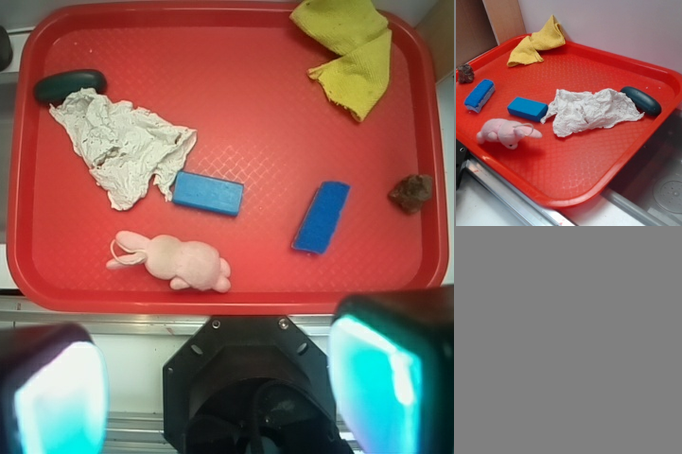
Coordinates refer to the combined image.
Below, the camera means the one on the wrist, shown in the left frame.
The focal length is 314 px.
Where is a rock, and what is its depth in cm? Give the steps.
Position in the image: (412, 193)
Opposite edges: (399, 207), (429, 175)
Size in the image = sqrt((429 - 399)**2 + (207 - 175)**2) = 44 px
True size ~ 3.8 cm
Depth = focal length * true size / size in the image = 314 * 3.8 / 44 = 27.1 cm
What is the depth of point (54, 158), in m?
0.295
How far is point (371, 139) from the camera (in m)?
0.301
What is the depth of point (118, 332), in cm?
28.5
